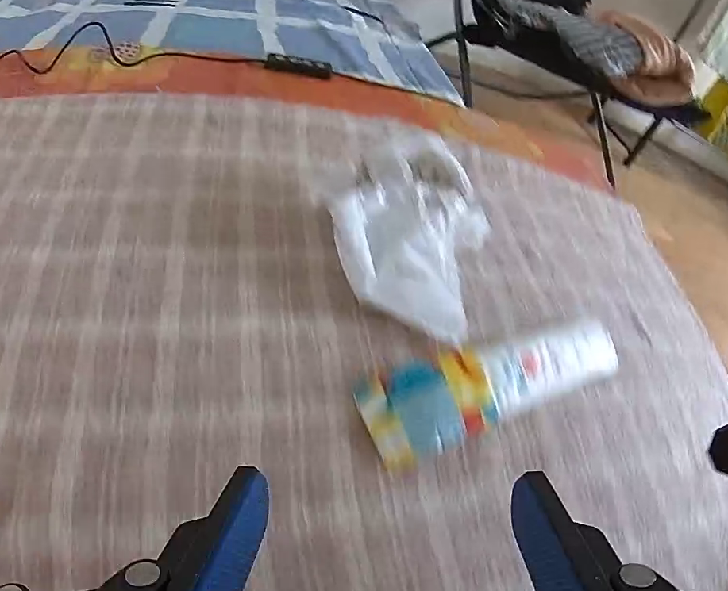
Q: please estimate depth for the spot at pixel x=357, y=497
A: 0.193 m
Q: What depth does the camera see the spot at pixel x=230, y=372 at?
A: 0.213 m
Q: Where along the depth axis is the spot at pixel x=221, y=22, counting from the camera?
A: 0.574 m
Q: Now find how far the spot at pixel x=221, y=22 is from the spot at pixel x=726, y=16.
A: 1.780 m
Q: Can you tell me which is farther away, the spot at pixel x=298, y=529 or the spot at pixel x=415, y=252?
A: the spot at pixel x=415, y=252
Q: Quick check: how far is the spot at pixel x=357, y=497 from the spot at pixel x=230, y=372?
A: 0.079 m
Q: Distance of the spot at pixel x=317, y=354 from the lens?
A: 0.235 m
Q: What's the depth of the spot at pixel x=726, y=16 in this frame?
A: 1.213 m
